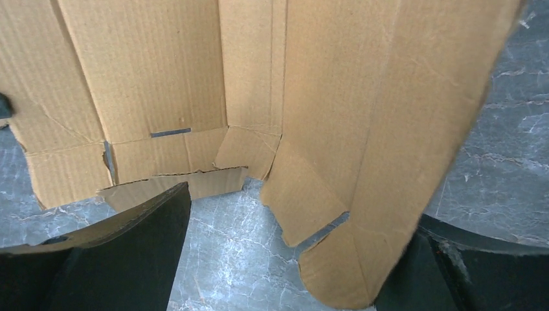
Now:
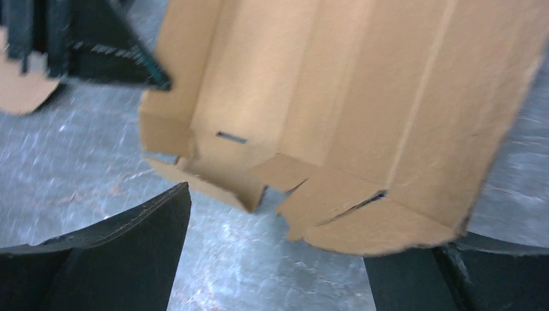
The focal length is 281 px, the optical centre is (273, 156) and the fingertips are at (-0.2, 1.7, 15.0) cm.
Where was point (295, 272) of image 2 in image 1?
[287, 271]
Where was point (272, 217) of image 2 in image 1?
[258, 212]
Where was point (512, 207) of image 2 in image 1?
[527, 179]
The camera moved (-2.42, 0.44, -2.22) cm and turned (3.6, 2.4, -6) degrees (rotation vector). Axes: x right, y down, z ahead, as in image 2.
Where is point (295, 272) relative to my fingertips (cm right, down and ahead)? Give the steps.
In image 1: (287, 271)
Lens distortion: small
With the camera's turn undone = (287, 271) rotated by (-3.6, -2.4, 6) degrees = (262, 292)
Parallax in x = 262 − 295 = -33 px
Pixels from centre = 262 − 273 = -11 px
Depth = (focal length × move right − pixels from centre × move ahead) / parallax = (281 × (-2.42) − (-11) × (-2.22)) / (-33) = (-680.02 − 24.42) / (-33) = -704.44 / (-33) = 21.3 cm
Right of the camera = (x − centre x) × depth / focal length = (295 − 273) × 21.3 / 281 = 1.7 cm
Down from the camera = (y − centre y) × depth / focal length = (272 − 156) × 21.3 / 281 = 8.8 cm
Offset = (right, down, depth) − fingertips = (1.7, 8.8, 21.3) − (-0.2, 1.7, 15.0) = (1.9, 7.1, 6.3) cm
Between the fingers? no
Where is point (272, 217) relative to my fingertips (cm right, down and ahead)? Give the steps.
In image 1: (258, 212)
Lens distortion: small
With the camera's turn undone = (258, 212) rotated by (-3.6, -2.4, 6) degrees = (239, 228)
Parallax in x = 239 − 272 = -33 px
Pixels from centre = 239 − 273 = -34 px
Depth = (focal length × move right − pixels from centre × move ahead) / parallax = (281 × (-2.42) − (-34) × (-2.22)) / (-33) = (-680.02 − 75.48) / (-33) = -755.5 / (-33) = 22.9 cm
Right of the camera = (x − centre x) × depth / focal length = (272 − 273) × 22.9 / 281 = -0.1 cm
Down from the camera = (y − centre y) × depth / focal length = (217 − 156) × 22.9 / 281 = 5.0 cm
Offset = (right, down, depth) − fingertips = (-0.1, 5.0, 22.9) − (-0.2, 1.7, 15.0) = (0.1, 3.3, 7.9) cm
Between the fingers? no
